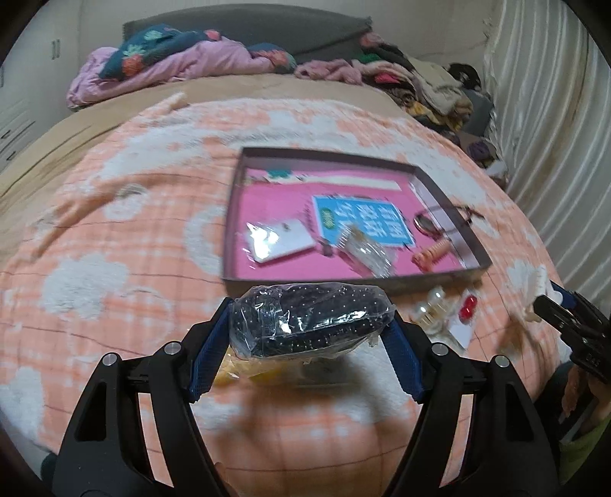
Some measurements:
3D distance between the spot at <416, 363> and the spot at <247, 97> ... 848 mm
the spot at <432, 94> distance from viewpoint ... 1254 mm
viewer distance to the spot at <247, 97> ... 678 mm
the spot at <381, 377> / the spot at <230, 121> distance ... 550 mm
